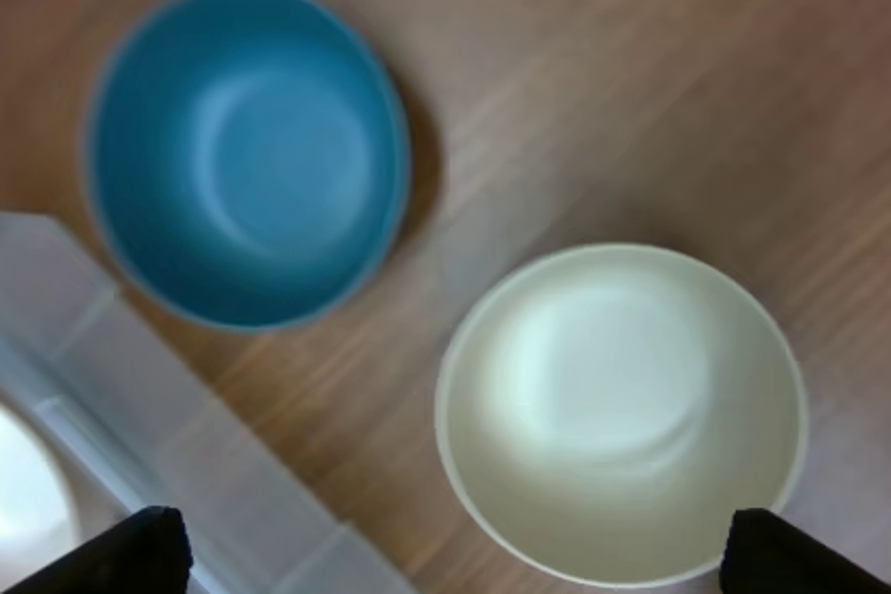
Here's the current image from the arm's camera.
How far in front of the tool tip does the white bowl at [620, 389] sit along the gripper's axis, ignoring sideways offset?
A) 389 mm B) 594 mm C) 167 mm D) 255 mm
D) 255 mm
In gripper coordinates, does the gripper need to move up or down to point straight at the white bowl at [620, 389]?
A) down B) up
A) down
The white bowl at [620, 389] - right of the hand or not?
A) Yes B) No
A) Yes
